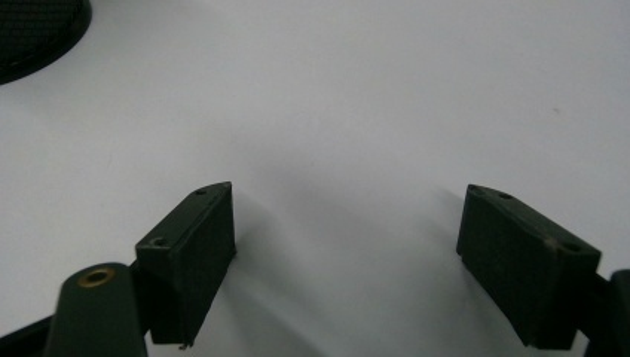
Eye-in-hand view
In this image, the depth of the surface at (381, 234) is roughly 10.7 centimeters.
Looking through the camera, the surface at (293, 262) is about 10.2 centimeters away.
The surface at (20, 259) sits 10.1 centimeters from the camera.
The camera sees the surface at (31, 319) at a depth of 9.3 centimeters.
